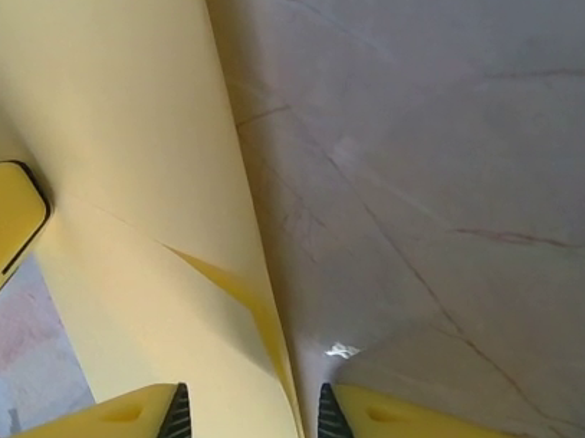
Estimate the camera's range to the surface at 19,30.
approximately 9.8 cm
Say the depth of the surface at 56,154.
approximately 11.3 cm
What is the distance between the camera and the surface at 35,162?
approximately 12.4 cm
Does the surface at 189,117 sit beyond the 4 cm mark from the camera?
yes
